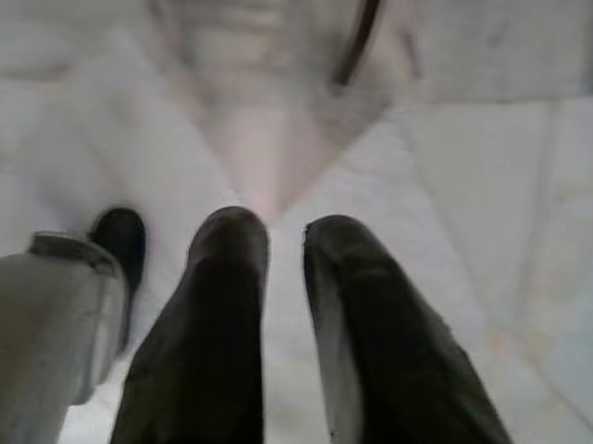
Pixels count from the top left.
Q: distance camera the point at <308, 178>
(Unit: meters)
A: Around 0.627 meters.
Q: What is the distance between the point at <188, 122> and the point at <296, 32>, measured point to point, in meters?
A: That's roughly 0.176 meters.
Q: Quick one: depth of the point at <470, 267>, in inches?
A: The camera is 27.8 inches from the point at <470, 267>.
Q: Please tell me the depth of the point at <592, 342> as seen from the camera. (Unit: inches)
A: 32.1 inches or so.
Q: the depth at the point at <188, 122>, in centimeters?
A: 58.6 centimeters.
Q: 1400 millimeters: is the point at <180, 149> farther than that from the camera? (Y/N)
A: N
